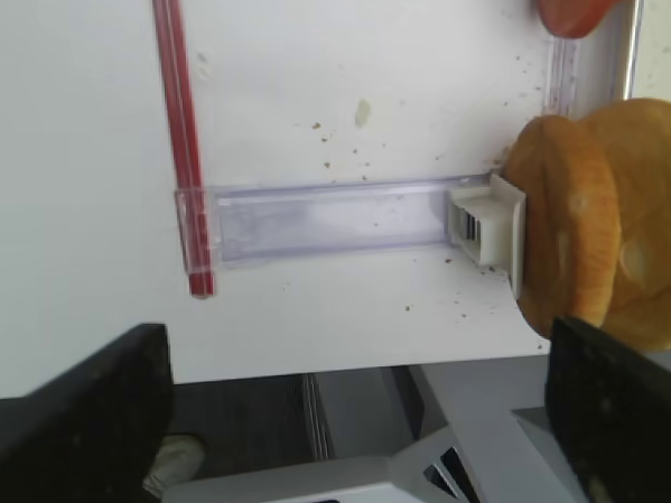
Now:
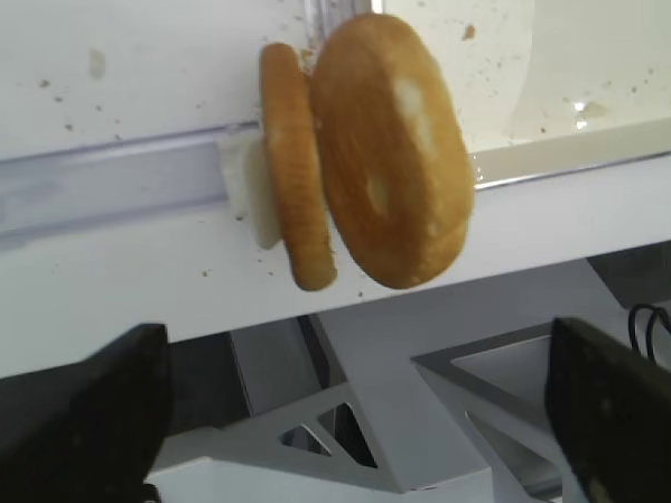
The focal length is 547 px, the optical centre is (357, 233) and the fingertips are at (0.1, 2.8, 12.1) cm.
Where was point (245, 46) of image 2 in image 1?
[485, 109]
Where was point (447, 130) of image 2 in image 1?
out of view
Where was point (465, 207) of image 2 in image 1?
out of view
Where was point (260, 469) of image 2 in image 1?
[419, 502]
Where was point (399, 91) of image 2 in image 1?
out of view
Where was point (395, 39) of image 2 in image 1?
out of view
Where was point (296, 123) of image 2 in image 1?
[604, 195]
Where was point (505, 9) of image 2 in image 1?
out of view
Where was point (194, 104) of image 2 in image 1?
[433, 156]
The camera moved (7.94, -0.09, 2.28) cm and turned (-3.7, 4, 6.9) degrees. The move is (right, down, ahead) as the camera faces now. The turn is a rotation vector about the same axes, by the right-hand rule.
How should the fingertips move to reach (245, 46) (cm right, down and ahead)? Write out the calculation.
In image 1: (485, 109)
Lens distortion: small
Without the rotation = (485, 109) rotated by (3.7, -4, -6.9) degrees = (429, 61)
Parallax in x = 429 - 245 = 184 px
Pixels from centre = 429 - 357 = 72 px
Depth = (focal length × move right - pixels from centre × move ahead) / parallax = (547 × 7.94 - 72 × 2.28) / 184 = (4343.18 - 164.16) / 184 = 4179.02 / 184 = 22.7 cm
Right of the camera = (x - centre x) × depth / focal length = (245 - 357) × 22.7 / 547 = -4.6 cm
Down from the camera = (y - centre y) × depth / focal length = (46 - 233) × 22.7 / 547 = -7.8 cm
From the fingertips = (right, down, depth) - fingertips = (-4.6, -7.8, 22.7) - (0.1, 2.8, 12.1) = (-4.7, -10.6, 10.6) cm
Between the fingers? no
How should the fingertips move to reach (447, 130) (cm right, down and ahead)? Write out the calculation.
In image 1: out of view, so can't triangulate
Depth ≈ 15.5 cm
Right of the camera = (x - centre x) × depth / focal length = (447 - 357) × 15.5 / 547 = 2.6 cm
Down from the camera = (y - centre y) × depth / focal length = (130 - 233) × 15.5 / 547 = -2.9 cm
From the fingertips = (right, down, depth) - fingertips = (2.6, -2.9, 15.5) - (0.1, 2.8, 12.1) = (2.5, -5.7, 3.4) cm
Between the fingers? no
